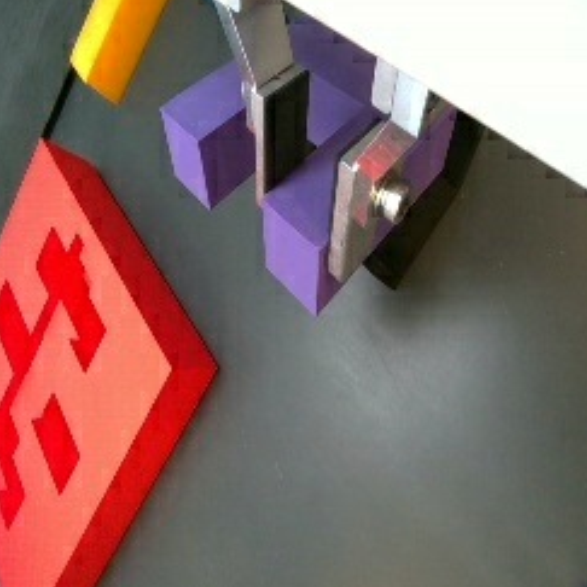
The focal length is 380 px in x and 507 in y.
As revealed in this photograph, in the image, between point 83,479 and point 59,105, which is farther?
point 59,105

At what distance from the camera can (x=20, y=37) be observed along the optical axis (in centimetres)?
39.2

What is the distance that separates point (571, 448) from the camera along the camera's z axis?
19.2cm

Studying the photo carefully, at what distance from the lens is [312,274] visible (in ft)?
0.492

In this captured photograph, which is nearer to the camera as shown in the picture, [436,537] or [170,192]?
[436,537]

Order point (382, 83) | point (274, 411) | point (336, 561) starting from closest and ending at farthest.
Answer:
point (382, 83), point (336, 561), point (274, 411)

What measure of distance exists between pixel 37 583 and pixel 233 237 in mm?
253

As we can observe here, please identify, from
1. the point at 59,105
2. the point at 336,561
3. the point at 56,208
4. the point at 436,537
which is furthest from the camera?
the point at 59,105

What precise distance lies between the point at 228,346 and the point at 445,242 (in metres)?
0.164

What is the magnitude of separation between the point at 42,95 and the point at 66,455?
0.298 m

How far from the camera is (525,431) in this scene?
20.2cm

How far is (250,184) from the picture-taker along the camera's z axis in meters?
0.296

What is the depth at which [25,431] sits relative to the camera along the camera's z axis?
12.26 inches

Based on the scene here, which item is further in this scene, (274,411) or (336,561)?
(274,411)

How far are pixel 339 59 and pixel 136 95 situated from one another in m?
0.241

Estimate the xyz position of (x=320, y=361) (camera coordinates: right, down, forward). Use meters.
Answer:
(0.018, 0.034, 0.257)

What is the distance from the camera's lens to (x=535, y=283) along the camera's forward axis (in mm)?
206

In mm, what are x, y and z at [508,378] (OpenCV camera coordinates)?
(118, 35, 208)

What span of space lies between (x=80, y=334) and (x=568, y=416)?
0.347 meters

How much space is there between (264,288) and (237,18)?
0.550ft

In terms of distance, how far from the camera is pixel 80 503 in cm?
27.4

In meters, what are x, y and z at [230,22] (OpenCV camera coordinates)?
(-0.022, -0.071, 0.132)

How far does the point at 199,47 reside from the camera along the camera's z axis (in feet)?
1.100
